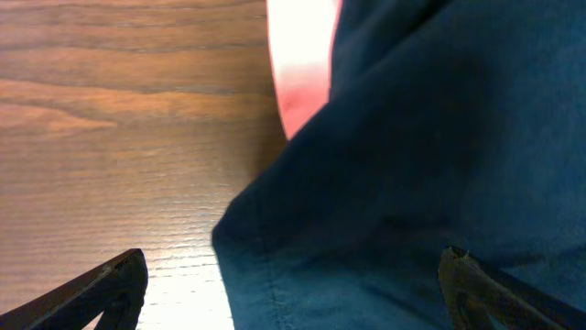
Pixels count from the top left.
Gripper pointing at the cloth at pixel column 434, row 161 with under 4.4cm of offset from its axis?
No.
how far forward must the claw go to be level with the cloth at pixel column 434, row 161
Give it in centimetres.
6cm.
